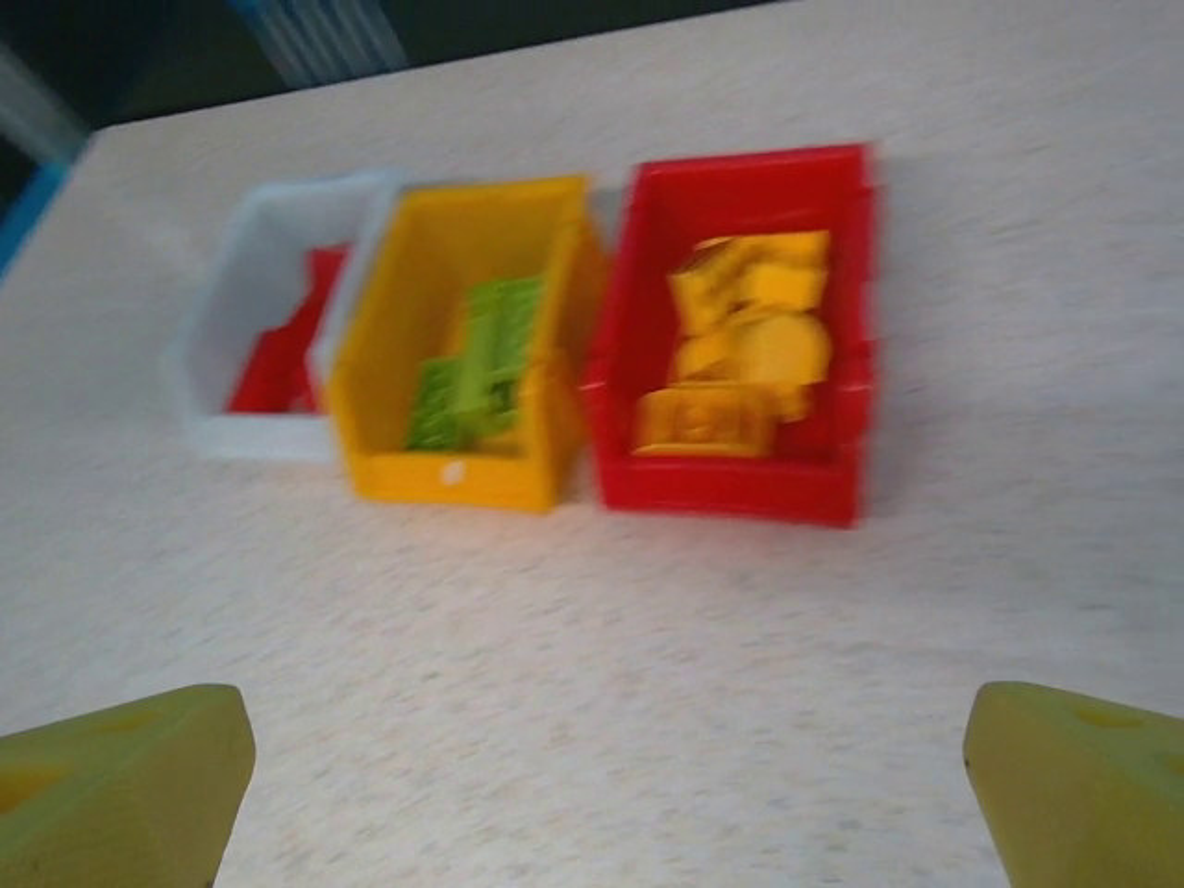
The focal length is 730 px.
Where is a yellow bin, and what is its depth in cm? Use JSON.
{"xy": [454, 239], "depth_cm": 44.5}
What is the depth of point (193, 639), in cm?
41.8
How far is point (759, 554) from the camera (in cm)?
34.7
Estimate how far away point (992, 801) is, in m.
0.088
